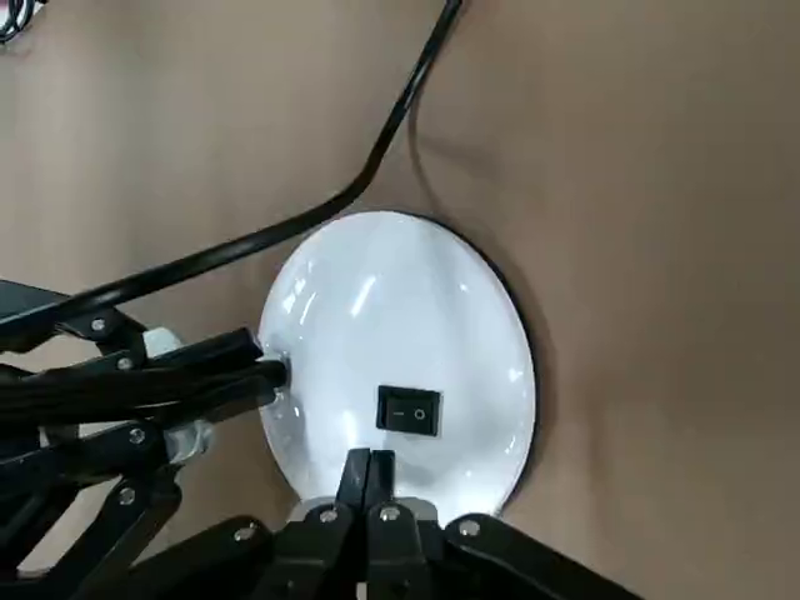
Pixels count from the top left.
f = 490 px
A gripper closing on the small black switch needs an opening of about 18mm.
